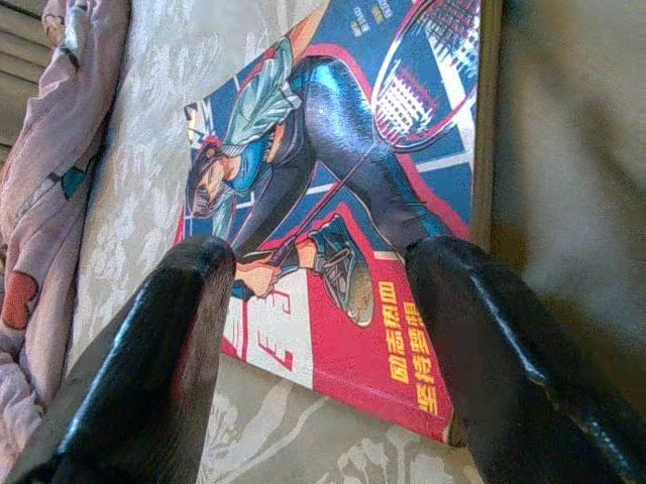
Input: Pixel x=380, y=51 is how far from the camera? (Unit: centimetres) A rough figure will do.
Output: 13 centimetres
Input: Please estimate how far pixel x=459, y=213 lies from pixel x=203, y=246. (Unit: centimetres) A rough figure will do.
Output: 6 centimetres
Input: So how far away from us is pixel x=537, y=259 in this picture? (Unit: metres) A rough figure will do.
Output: 0.09 metres
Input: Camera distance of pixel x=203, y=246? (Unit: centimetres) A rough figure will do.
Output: 9 centimetres
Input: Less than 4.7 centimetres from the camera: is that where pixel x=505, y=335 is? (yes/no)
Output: no
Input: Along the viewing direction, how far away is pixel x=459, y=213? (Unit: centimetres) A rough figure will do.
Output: 10 centimetres
